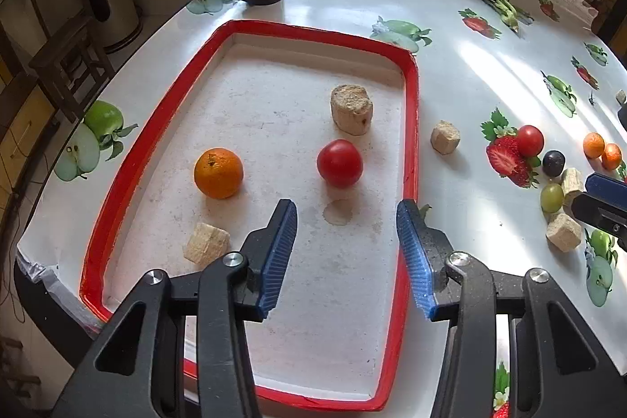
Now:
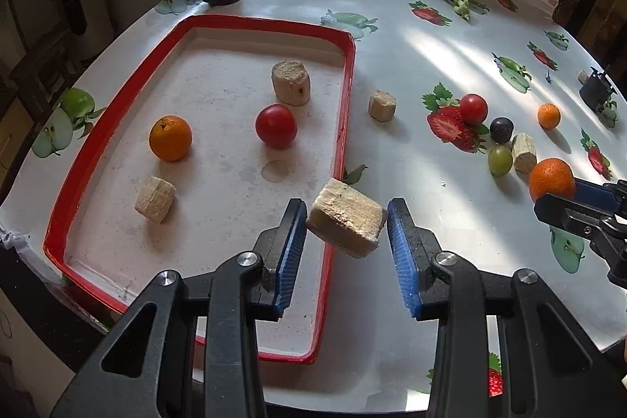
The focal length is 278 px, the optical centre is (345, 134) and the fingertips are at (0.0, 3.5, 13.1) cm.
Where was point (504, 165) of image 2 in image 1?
[556, 203]
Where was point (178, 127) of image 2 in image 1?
[229, 165]
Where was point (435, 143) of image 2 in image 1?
[493, 177]
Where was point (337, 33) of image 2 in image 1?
[396, 51]
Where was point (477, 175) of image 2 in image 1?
[530, 212]
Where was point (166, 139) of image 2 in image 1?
[215, 178]
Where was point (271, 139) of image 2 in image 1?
[335, 179]
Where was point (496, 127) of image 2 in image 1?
[549, 161]
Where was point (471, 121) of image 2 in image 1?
[527, 154]
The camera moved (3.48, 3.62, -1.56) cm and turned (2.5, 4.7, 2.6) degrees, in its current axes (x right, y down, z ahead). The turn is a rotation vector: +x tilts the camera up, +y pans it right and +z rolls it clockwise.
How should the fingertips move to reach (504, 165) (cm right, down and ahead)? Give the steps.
Match in image 1: (556, 203)
Lens distortion: too large to triangulate
Depth ≈ 22.4 cm
Right of the camera ≈ 14.6 cm
Down from the camera ≈ 2.8 cm
Offset = (right, down, depth) - fingertips = (14.6, 2.8, 22.4) - (0.0, 3.5, 13.1) = (14.6, -0.7, 9.3) cm
Is that point where the fingertips would close? no
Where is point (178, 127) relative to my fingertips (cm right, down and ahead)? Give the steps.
Match in image 1: (229, 165)
Lens distortion: significant, but it mostly cancels in the depth
Corrected for the turn = (229, 165) rotated by (-2.5, -4.7, -2.6) degrees = (202, 185)
Disparity in y = 185 - 127 = 58 px
Pixels from centre = 185 - 134 = 51 px
Depth = (focal length * move down - pixels from centre * move ahead) / disparity = (278 * 3.62 - 51 * (-1.56)) / 58 = (1006.36 - (-79.56)) / 58 = 1085.92 / 58 = 18.7 cm
Right of the camera ≈ -12.9 cm
Down from the camera ≈ -0.5 cm
Offset = (right, down, depth) - fingertips = (-12.9, -0.5, 18.7) - (0.0, 3.5, 13.1) = (-12.9, -4.0, 5.6) cm
Is that point where the fingertips would close? no
